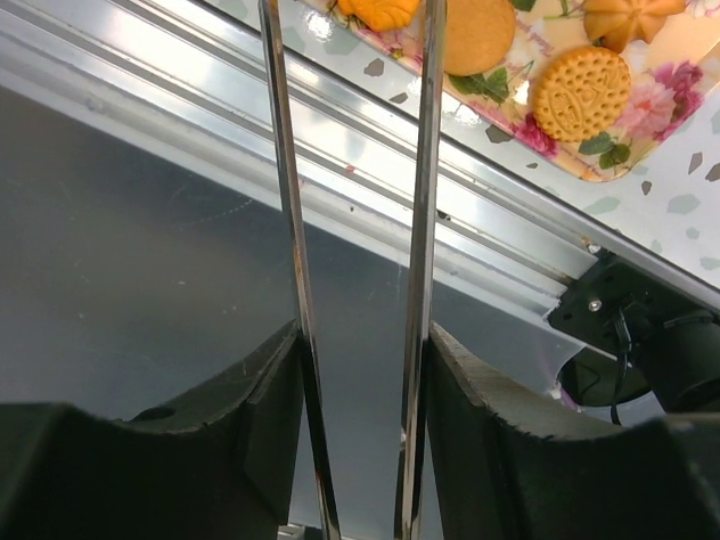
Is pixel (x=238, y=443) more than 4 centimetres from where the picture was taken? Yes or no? Yes.
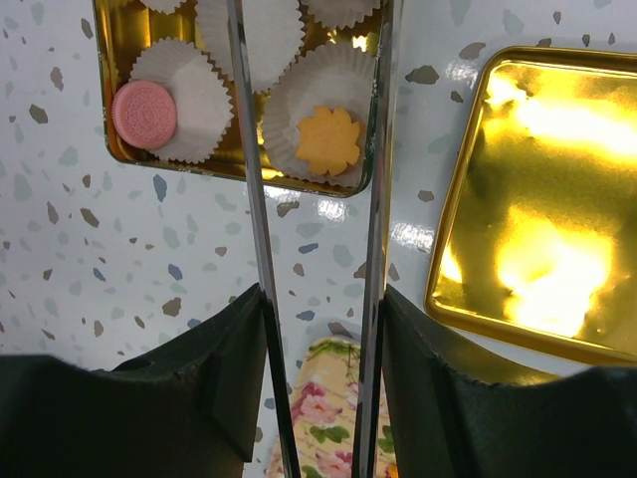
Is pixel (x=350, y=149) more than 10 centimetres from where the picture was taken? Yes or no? Yes.
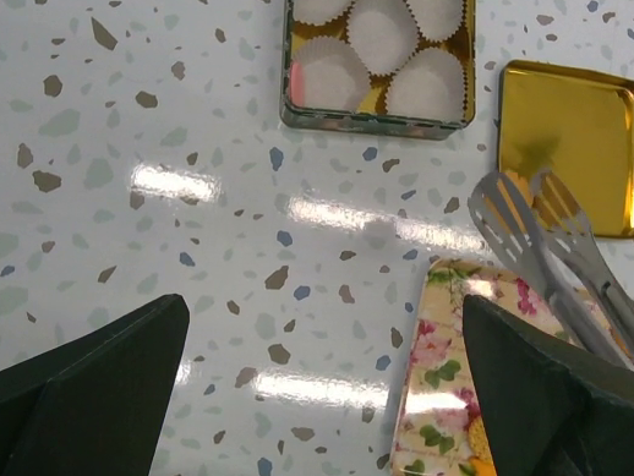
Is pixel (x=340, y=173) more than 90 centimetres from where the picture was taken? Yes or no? No.
